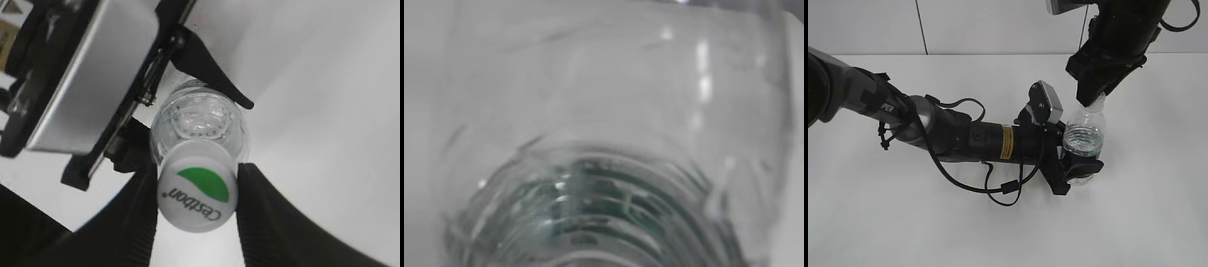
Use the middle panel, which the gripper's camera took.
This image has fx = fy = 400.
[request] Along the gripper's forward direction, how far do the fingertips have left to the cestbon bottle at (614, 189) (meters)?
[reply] 0.082 meters ahead.
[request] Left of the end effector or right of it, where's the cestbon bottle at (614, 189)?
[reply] It's right for the cestbon bottle at (614, 189).
